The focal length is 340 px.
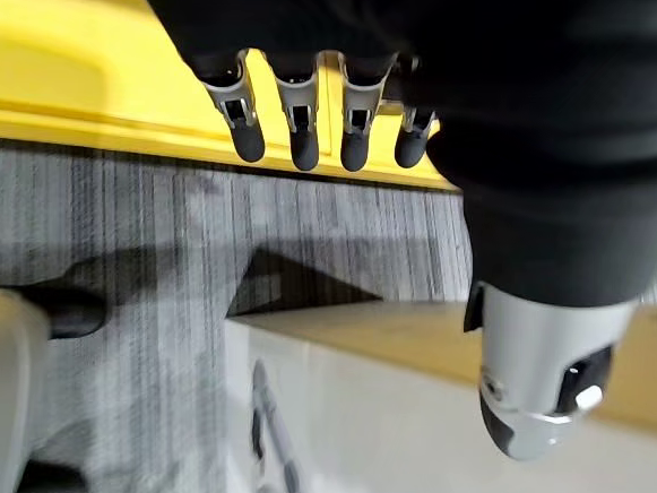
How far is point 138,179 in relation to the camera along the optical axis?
57.3 centimetres

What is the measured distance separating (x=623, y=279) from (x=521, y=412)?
0.045 metres

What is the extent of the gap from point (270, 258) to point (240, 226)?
0.080 m

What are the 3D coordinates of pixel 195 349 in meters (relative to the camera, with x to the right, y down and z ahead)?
(-0.213, 0.166, 0.561)

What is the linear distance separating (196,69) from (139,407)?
22.03 inches

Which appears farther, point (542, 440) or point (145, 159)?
point (145, 159)

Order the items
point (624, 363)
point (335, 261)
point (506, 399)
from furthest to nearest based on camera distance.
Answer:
1. point (335, 261)
2. point (624, 363)
3. point (506, 399)

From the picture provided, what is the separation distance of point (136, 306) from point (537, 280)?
23.24 inches

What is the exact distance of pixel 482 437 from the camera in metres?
0.168

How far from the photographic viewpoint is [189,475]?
53.4 centimetres

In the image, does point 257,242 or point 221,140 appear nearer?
point 221,140

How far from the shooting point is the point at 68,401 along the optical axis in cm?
48.3

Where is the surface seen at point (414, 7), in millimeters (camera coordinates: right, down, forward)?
(13, -36, 52)

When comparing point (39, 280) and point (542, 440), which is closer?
point (542, 440)

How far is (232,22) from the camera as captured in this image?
7.2 cm

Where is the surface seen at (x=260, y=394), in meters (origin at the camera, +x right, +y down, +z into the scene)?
(-0.086, 0.190, 0.444)

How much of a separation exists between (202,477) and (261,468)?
0.170m

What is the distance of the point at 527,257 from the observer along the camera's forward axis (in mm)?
62

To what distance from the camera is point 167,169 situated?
0.593 meters

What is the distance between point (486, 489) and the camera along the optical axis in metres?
0.166

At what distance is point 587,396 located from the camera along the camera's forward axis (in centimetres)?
7.4

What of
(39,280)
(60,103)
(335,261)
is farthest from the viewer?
(335,261)
